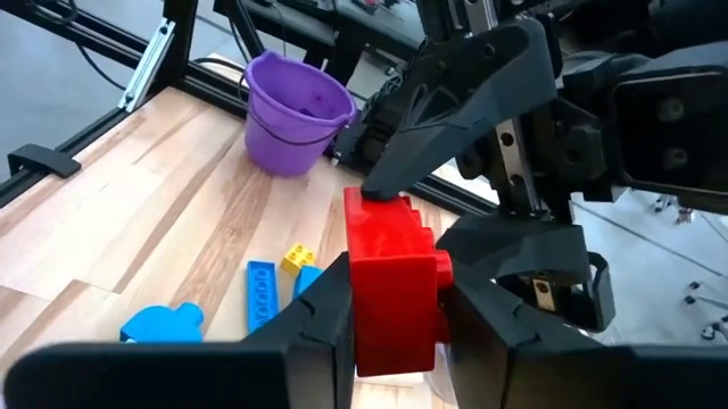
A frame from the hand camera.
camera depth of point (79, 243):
14.7 in
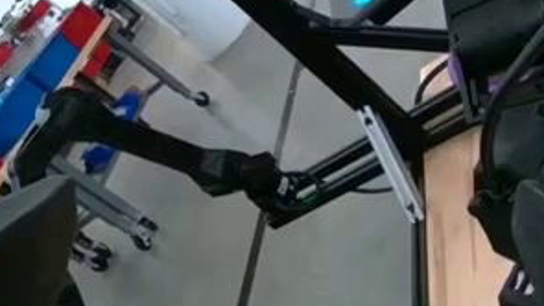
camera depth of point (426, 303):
25.6 in
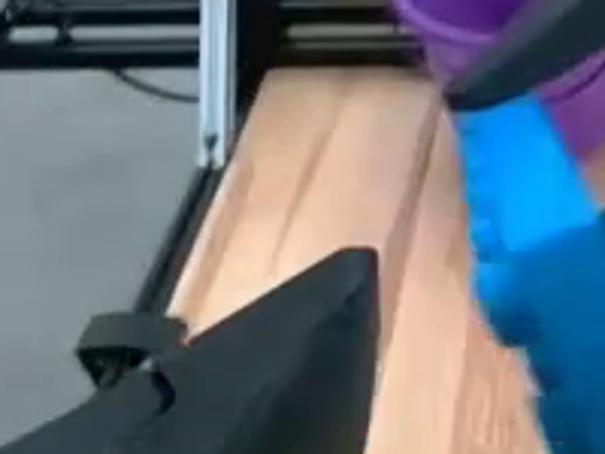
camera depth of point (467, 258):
23.7 in
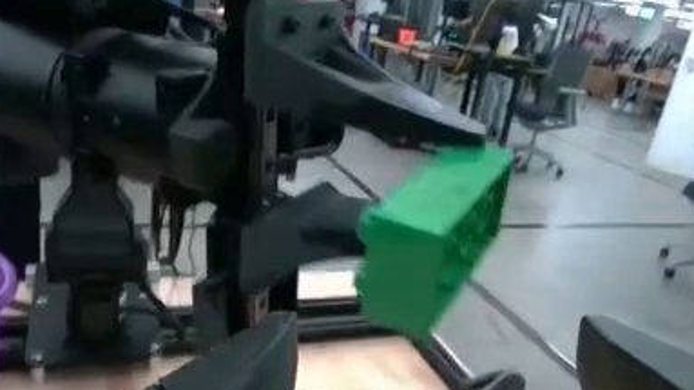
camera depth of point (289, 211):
8.7 in
